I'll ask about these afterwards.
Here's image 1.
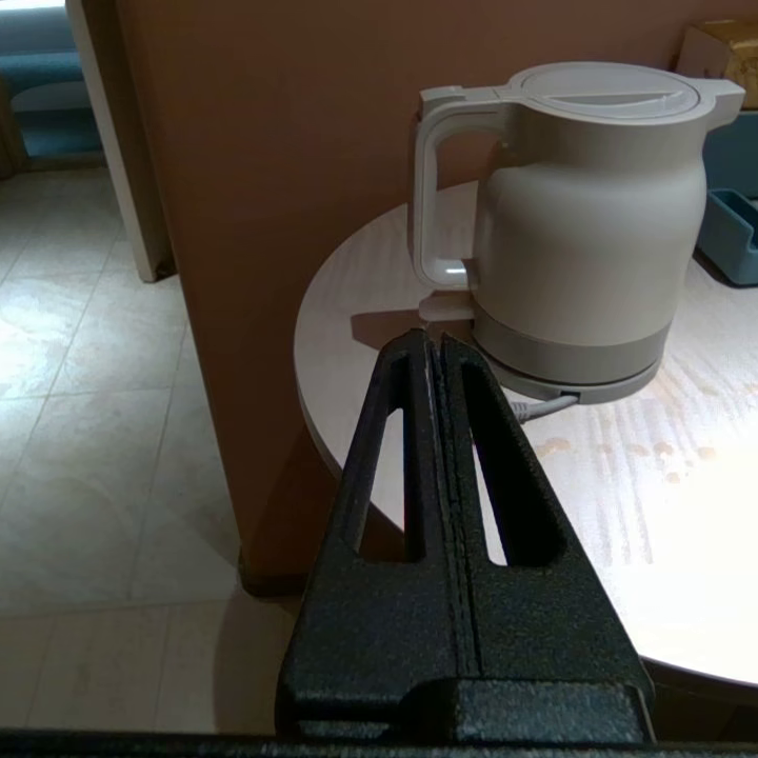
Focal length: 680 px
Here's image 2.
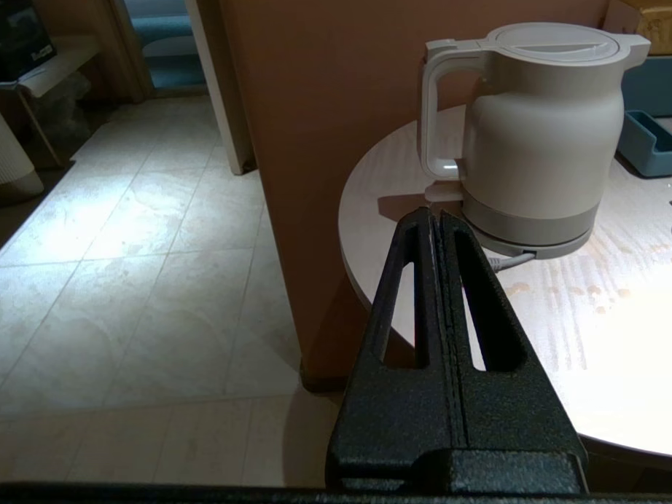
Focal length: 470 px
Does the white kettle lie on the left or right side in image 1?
Right

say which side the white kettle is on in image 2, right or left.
Right

